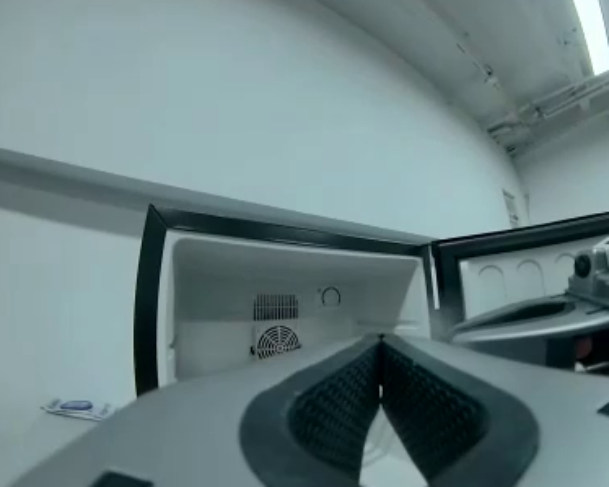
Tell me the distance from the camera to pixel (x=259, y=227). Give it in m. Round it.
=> 0.3 metres
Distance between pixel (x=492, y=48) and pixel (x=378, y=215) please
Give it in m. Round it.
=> 2.0 metres
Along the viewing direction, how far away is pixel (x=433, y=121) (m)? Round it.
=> 1.6 metres
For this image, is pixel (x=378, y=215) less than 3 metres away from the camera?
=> yep
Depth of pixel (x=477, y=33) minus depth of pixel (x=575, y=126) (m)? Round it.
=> -0.3 metres
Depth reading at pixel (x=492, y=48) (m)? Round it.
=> 1.3 metres
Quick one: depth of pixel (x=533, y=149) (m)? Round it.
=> 2.1 metres
